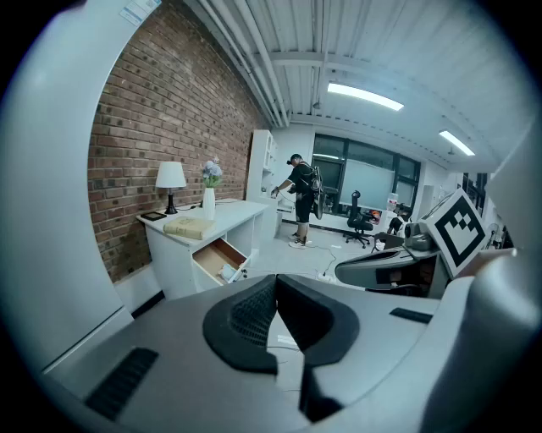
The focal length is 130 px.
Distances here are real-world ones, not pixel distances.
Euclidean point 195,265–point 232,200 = 1.097 meters.
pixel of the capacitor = No capacitor in this image.
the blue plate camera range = Not in this picture.
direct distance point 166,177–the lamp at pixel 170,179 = 0.033 meters.
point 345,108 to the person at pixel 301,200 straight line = 2.384 meters.
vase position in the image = 209,200
